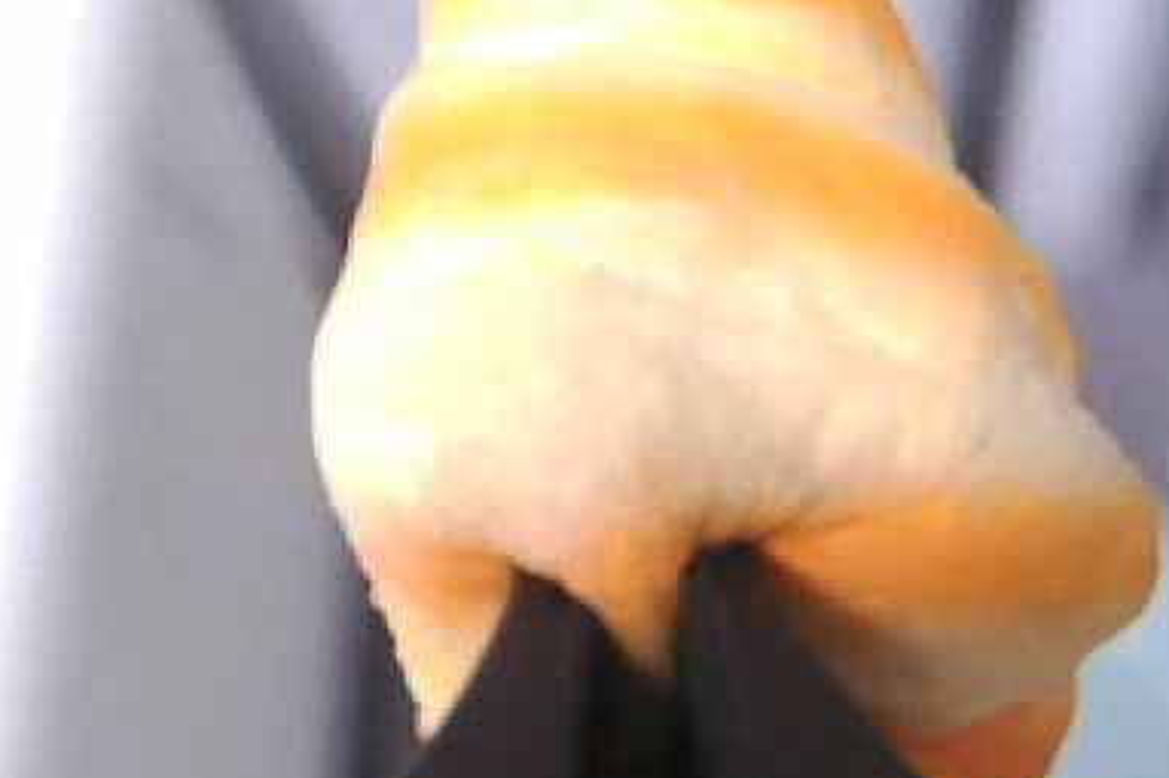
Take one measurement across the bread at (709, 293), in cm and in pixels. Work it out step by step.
True size ~ 5.6 cm
Endpoints: (327, 479), (956, 174)
Size in the image = sqrt((956 - 327)**2 + (479 - 174)**2) = 699 px
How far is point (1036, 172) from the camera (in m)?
0.493
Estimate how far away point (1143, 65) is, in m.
0.453
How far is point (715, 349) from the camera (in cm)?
10.6
